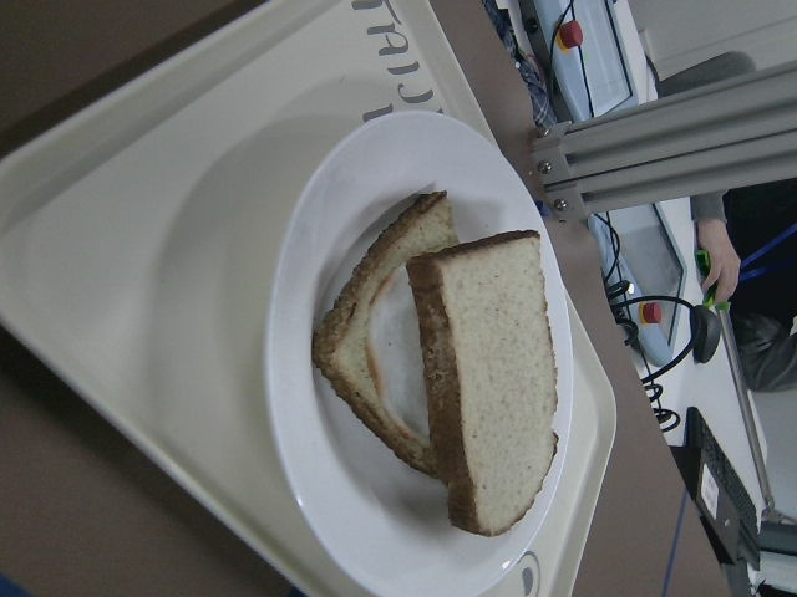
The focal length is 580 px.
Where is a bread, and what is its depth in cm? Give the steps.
Location: (480, 291)
Opposite edges: (472, 242), (510, 524)
Span in the image = √((510 - 472)² + (524 - 242)²) = 285 px
Real span ≈ 13.5 cm
Distance from the camera = focal length × real span / span in the image = 580 × 13.5 / 285 = 27.5 cm
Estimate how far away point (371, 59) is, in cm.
29.2
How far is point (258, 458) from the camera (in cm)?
22.4
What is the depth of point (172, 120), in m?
0.210
